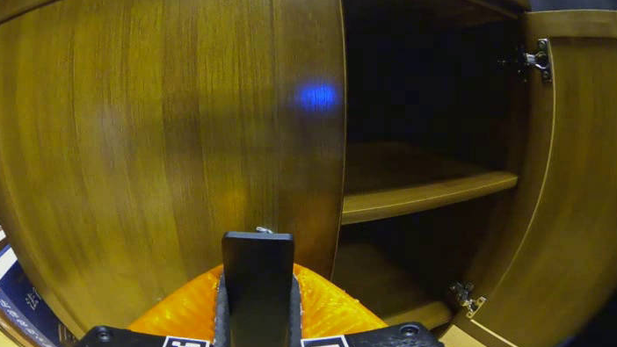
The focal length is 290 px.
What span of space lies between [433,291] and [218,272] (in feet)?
1.555

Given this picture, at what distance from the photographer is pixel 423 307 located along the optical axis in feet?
1.359

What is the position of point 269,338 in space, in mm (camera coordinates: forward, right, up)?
(122, -16, -98)

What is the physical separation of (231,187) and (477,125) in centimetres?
35.5

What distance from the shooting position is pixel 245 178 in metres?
0.144

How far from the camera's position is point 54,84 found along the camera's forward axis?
10.6 cm

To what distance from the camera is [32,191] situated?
0.128m

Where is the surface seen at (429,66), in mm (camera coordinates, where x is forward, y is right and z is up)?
(426, 219, 201)

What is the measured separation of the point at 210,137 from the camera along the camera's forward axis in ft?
0.441

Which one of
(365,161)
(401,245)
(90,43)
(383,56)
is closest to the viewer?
(90,43)

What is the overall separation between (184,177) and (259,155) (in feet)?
0.148

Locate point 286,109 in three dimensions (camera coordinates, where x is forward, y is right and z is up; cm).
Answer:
(13.2, -1.0, 3.5)

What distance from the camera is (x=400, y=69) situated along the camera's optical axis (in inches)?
19.31

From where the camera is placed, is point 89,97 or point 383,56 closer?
point 89,97

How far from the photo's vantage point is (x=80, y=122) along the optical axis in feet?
0.393

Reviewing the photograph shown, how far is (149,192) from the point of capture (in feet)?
0.481

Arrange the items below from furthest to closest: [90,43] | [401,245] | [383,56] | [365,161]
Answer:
[401,245], [383,56], [365,161], [90,43]

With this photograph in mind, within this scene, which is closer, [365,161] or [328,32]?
[328,32]

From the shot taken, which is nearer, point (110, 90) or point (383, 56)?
point (110, 90)

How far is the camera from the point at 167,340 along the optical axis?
0.220ft

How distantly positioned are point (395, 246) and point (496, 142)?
35.4cm

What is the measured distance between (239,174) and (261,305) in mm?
76

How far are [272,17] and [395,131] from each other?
454 millimetres
